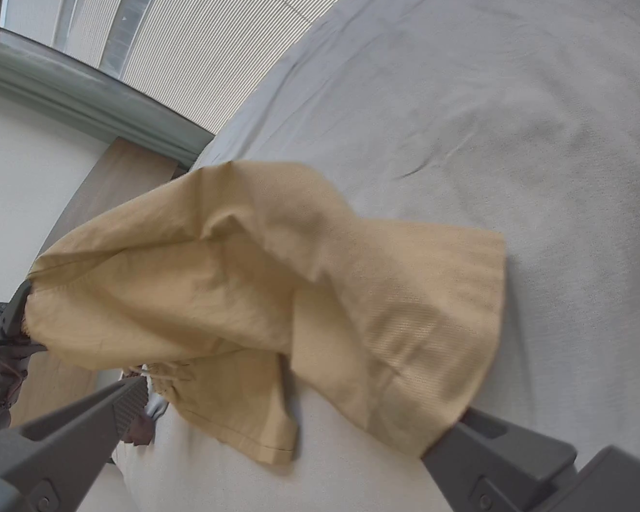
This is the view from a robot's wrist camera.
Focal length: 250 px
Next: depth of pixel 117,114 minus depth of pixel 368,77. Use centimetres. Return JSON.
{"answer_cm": 57.3}

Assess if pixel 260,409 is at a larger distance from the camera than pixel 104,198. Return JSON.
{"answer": false}

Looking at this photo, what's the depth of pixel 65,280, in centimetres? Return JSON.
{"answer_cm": 16.7}

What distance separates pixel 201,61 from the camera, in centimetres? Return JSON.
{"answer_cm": 90.3}

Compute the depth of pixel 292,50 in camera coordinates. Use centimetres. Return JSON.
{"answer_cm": 72.2}

